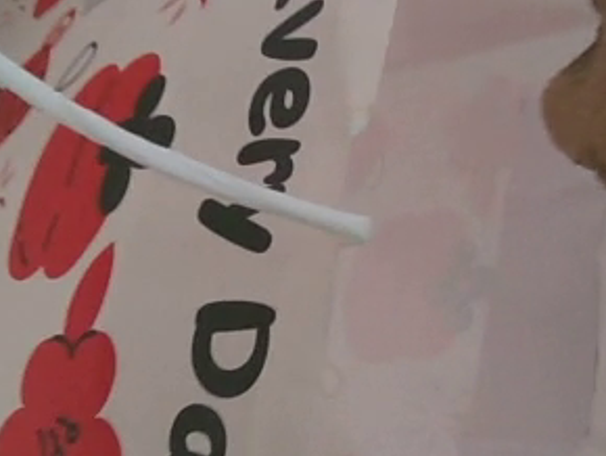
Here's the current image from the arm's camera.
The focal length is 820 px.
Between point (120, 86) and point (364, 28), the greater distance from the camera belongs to point (120, 86).
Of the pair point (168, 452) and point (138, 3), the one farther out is point (138, 3).
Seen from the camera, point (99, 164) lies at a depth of 17.7 centimeters.
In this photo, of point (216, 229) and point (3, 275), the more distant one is point (3, 275).
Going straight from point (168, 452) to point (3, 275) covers 8.0 centimeters.
